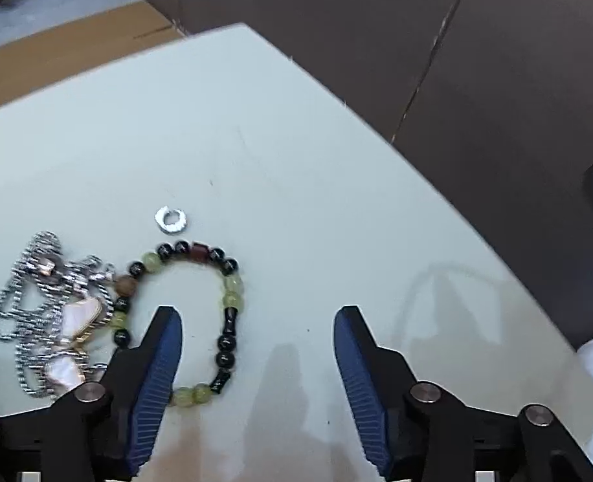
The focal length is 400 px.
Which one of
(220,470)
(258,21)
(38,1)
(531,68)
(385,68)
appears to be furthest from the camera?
(38,1)

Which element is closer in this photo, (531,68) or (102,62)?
(531,68)

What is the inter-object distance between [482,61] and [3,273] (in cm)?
55.1

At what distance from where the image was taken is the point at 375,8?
1.730 ft

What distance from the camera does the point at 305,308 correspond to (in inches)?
6.51

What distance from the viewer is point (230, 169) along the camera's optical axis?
0.639 ft

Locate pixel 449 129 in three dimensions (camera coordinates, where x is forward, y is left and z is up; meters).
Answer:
(0.546, -0.231, 0.161)

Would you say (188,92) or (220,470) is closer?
(220,470)

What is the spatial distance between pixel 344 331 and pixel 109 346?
9.1cm

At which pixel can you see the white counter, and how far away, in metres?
(316, 164), 0.207 metres

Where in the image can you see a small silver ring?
(173, 219)

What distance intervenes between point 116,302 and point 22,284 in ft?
0.15

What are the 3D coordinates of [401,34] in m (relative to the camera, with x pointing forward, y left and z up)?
(0.521, -0.164, 0.302)

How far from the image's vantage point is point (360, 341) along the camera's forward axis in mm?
99

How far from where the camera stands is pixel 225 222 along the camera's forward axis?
0.585 ft

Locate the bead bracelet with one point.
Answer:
(186,318)

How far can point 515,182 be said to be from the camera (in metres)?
0.50

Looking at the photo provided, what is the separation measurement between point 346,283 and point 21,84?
3.280 ft

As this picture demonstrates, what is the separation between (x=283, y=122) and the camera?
0.719 feet

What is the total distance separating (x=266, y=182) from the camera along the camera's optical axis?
0.20 meters

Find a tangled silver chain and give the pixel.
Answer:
(44, 313)
